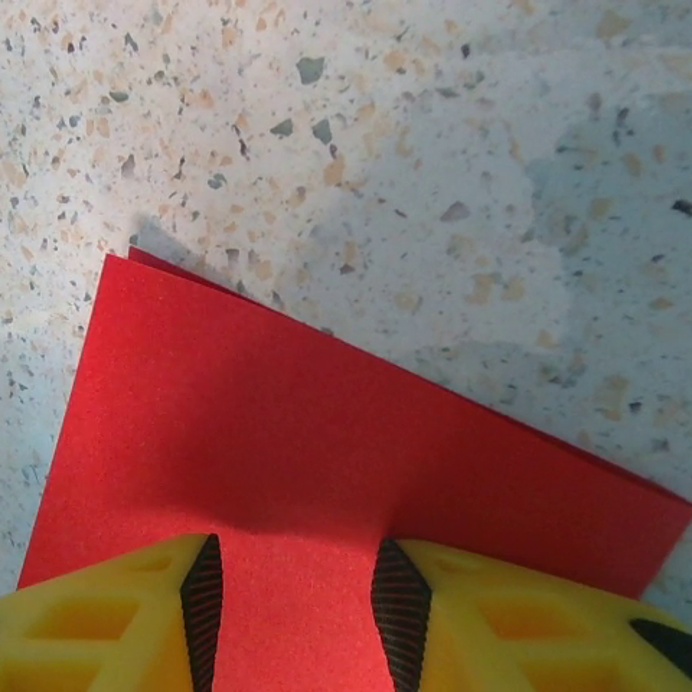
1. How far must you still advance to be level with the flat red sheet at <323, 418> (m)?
0.009 metres
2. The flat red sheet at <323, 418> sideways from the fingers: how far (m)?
Right 0.003 metres
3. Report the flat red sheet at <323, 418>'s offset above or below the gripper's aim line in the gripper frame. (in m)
Up 0.022 metres
